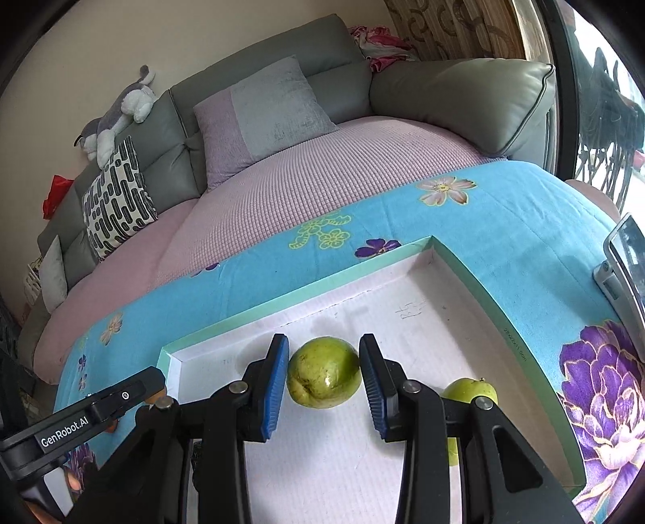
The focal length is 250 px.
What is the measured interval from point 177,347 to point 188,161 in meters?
0.863

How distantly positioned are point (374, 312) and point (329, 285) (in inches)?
1.70

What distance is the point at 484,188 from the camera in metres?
0.251

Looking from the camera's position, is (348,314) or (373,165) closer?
(348,314)

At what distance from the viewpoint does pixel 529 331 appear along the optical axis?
0.130 metres

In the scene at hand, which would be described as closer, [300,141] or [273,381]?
[273,381]

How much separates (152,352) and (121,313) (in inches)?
7.61

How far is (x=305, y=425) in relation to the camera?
0.152 metres

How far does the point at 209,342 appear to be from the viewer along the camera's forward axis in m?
0.222

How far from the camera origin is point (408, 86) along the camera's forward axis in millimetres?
486

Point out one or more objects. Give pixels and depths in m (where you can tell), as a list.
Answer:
- metal stand [623, 262]
- green guava [323, 373]: 0.107 m

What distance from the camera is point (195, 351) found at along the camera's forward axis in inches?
8.87

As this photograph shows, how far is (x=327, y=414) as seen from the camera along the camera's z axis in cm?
15.3

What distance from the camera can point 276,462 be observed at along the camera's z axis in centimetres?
13.7

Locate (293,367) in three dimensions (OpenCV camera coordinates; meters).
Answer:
(-0.013, 0.044, 0.114)

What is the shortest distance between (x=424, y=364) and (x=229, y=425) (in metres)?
0.138

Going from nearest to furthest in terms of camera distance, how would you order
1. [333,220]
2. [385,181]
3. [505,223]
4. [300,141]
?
[505,223] < [333,220] < [385,181] < [300,141]

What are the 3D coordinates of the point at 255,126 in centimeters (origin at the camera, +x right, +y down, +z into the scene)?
(-17.9, -41.2, 56.9)
